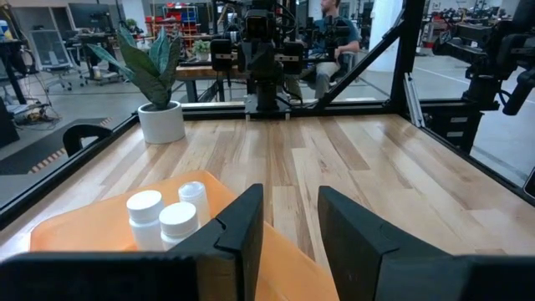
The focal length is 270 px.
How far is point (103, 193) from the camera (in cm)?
41.7
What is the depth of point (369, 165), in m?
0.47
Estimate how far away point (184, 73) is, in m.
1.36
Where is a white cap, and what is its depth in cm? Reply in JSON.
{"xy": [145, 205], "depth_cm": 26.6}
